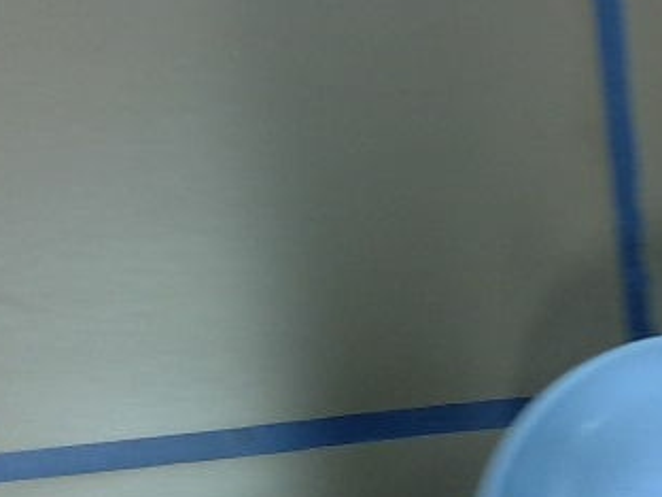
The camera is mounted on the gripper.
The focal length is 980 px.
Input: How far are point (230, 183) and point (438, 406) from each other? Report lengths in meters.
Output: The distance separating point (230, 183) and point (438, 406) is roughly 0.10 m.
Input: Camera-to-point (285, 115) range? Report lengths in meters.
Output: Point (285, 115) sits 0.33 m from the camera.
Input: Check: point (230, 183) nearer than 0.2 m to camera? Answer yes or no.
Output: no
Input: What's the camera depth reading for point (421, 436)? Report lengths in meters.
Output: Seen from the camera, point (421, 436) lies at a depth of 0.33 m.
